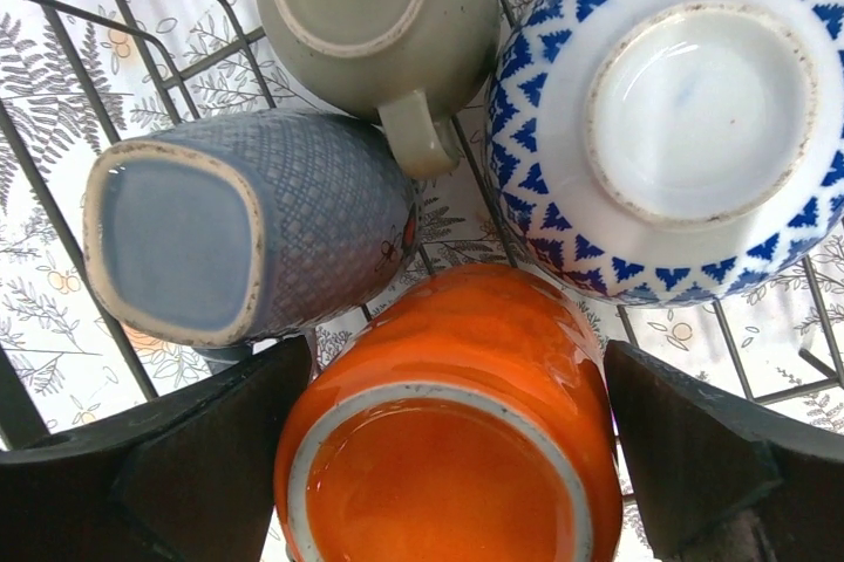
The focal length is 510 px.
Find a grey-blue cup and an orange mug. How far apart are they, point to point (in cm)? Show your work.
Grey-blue cup: at (250, 207), depth ≈ 9.7 cm
Orange mug: at (447, 450), depth ≈ 10.0 cm
Offset in the image plane ≈ 6.1 cm
Depth offset = 10.0 - 9.7 = 0.3 cm
Total distance = √(offset in the image plane² + depth offset²) = √(6.1² + 0.3²) = 6.1 cm
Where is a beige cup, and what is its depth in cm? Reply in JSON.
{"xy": [392, 57], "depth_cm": 12.4}
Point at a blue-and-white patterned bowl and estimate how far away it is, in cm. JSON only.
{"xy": [685, 114], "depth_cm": 11.1}
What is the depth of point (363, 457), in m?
0.104
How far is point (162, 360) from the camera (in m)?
0.251
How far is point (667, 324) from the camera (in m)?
0.200
